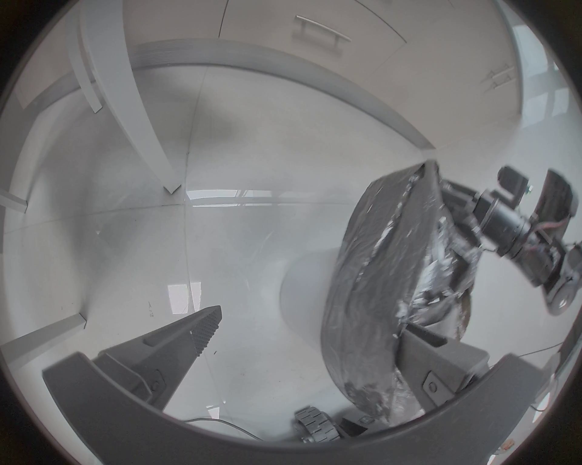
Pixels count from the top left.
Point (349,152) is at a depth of 17.7 inches.
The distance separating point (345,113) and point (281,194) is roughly 18.2 inches.
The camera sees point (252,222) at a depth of 11.7 inches.
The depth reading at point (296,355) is 11.5 inches.
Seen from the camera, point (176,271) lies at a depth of 9.0 inches.
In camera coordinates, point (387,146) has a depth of 22.8 inches.
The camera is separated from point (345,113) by 19.3 inches.
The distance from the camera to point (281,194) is 13.0 inches.
